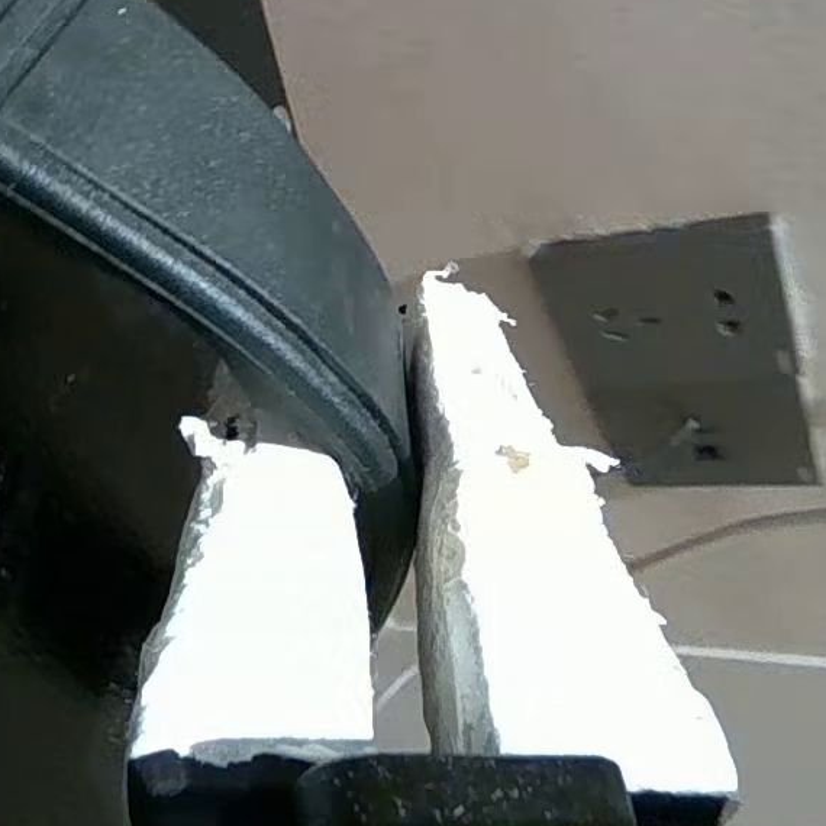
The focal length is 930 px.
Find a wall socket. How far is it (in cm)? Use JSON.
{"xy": [662, 294], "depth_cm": 37.7}
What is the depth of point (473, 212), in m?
0.377
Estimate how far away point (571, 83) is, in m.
0.316
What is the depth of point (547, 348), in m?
0.427
